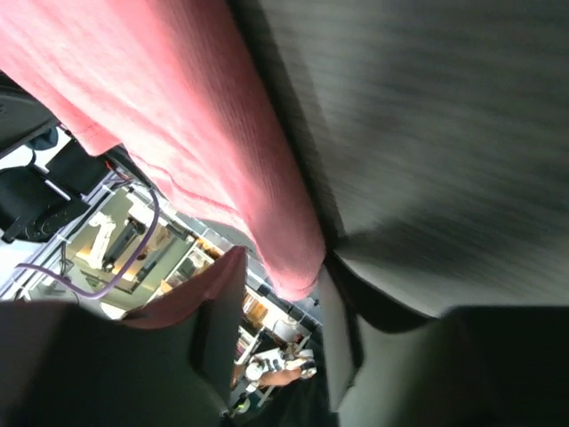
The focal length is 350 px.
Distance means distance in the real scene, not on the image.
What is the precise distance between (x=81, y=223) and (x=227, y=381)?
0.77 metres

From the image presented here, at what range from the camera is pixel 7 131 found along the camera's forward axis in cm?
22.8

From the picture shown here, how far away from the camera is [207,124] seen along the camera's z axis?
0.247 ft

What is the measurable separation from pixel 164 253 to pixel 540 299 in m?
3.50

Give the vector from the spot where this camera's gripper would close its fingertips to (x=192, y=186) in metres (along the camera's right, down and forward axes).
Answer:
(-0.042, -0.031, 0.017)

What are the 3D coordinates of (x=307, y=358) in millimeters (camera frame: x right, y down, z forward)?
(53, 362, 867)

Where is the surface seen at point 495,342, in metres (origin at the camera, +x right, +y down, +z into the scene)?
(0.020, 0.012, 0.033)

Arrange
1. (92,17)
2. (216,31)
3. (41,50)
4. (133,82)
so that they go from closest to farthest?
(216,31), (92,17), (133,82), (41,50)

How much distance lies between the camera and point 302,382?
2.863 feet

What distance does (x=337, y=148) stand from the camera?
0.229ft

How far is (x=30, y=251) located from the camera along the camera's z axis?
1.432 feet

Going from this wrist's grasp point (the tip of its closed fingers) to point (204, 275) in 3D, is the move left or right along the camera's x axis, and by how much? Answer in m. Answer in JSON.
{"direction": "left", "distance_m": 0.022}

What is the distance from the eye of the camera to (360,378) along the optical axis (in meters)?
0.07

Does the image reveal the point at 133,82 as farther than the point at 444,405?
Yes

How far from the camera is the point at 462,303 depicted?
99 millimetres

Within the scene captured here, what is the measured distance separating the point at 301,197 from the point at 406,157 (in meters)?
0.04

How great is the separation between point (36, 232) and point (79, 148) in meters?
0.12

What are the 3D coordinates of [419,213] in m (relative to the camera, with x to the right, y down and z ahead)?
(0.027, 0.000, 0.070)

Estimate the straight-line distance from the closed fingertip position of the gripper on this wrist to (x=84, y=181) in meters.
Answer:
0.40

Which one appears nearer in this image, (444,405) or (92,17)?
(444,405)

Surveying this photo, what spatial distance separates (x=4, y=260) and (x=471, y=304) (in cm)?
50.2

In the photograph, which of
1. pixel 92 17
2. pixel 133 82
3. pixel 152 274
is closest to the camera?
pixel 92 17

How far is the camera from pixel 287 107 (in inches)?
2.70

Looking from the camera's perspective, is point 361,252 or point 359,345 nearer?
point 359,345

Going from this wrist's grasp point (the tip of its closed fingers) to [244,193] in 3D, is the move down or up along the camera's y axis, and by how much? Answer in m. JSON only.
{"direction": "up", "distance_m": 0.023}

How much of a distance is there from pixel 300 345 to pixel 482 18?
99.6 cm

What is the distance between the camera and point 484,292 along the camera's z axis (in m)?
0.08
